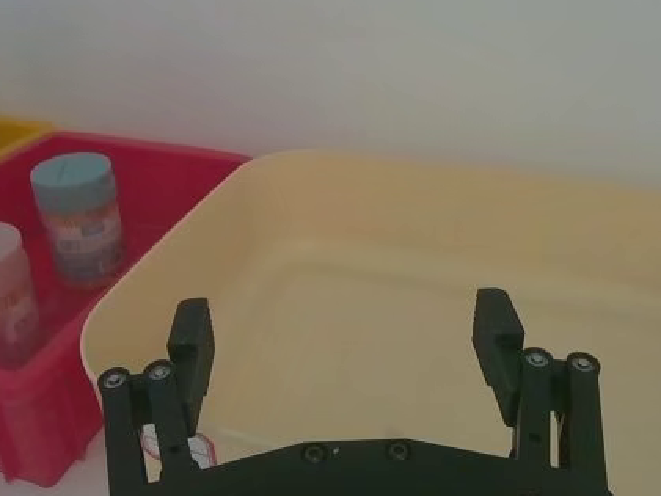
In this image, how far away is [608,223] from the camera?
0.378 metres

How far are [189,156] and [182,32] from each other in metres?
0.094

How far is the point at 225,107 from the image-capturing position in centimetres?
46.1

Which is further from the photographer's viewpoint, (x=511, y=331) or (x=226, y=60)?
(x=226, y=60)

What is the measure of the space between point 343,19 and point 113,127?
0.220 metres

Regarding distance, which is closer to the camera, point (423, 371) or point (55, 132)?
point (423, 371)

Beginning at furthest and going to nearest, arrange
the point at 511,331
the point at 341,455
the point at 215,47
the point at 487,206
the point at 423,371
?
the point at 215,47 → the point at 487,206 → the point at 423,371 → the point at 511,331 → the point at 341,455

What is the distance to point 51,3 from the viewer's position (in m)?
0.460

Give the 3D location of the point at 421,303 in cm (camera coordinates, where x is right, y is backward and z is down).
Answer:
(5.8, -40.1, 3.5)

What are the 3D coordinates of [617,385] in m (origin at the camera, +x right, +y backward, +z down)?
(0.154, -0.340, 0.073)

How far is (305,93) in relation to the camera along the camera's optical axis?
437mm

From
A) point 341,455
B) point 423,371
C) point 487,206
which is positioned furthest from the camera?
point 487,206

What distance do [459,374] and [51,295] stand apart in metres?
0.260

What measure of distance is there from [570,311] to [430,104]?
0.529 ft

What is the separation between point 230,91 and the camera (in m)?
0.454

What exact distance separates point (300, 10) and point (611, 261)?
0.259 metres

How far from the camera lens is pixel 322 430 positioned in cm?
31.9

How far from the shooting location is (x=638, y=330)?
0.377 m

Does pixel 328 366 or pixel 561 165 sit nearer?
pixel 328 366

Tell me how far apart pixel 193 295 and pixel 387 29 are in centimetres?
21.1

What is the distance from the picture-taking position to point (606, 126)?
0.389m

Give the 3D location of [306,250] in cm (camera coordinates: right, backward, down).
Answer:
(-1.7, -44.7, 0.1)

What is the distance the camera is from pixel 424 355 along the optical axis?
362 mm
